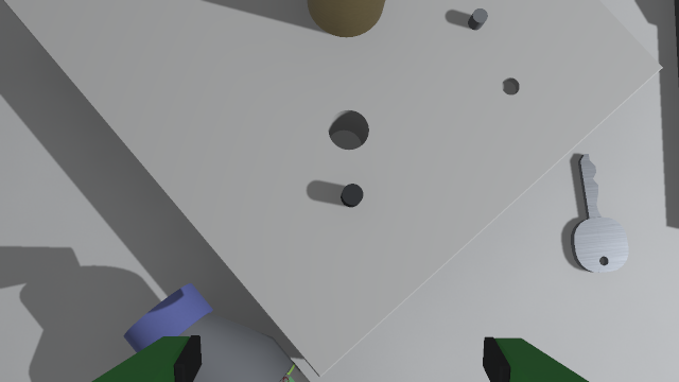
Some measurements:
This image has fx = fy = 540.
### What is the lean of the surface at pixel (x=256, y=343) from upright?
21 deg

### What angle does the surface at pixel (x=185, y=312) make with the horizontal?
40 deg

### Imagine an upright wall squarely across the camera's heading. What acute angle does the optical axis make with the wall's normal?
82 deg

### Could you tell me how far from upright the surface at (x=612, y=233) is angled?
90 deg

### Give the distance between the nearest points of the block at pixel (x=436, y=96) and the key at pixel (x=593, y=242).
1 centimeter

